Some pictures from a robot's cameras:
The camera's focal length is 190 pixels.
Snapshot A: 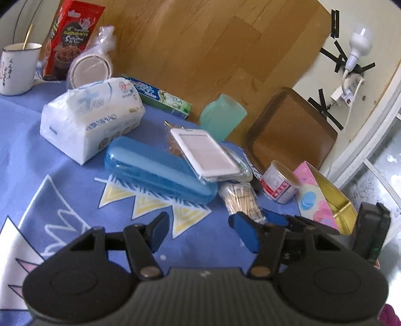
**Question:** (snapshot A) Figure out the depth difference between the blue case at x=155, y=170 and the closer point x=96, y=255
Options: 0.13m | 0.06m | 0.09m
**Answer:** 0.13m

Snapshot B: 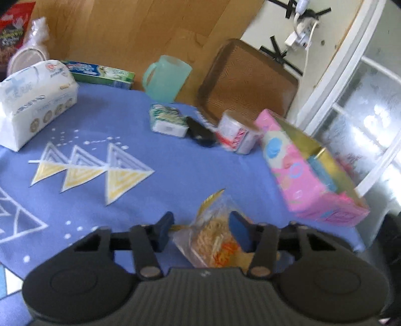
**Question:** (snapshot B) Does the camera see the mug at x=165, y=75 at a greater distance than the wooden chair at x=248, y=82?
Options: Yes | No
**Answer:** No

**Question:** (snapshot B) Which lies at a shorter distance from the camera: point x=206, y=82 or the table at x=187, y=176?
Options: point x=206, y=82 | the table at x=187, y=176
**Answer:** the table at x=187, y=176

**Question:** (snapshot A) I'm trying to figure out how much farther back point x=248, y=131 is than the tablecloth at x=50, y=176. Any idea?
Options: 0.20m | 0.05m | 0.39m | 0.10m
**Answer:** 0.39m

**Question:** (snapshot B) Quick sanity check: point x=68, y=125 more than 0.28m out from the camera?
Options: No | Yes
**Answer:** No

